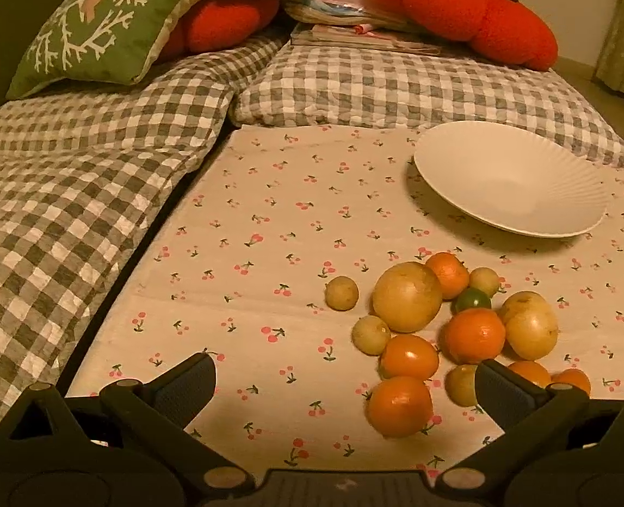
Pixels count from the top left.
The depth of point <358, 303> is twelve inches.
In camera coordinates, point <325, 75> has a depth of nineteen inches.
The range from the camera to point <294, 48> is twenty-three inches.
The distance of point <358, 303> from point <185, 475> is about ten inches.
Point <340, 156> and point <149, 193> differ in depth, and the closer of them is point <149, 193>.
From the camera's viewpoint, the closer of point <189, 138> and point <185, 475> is point <185, 475>.
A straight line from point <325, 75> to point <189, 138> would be seven inches long.
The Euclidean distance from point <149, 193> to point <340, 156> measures eight inches.
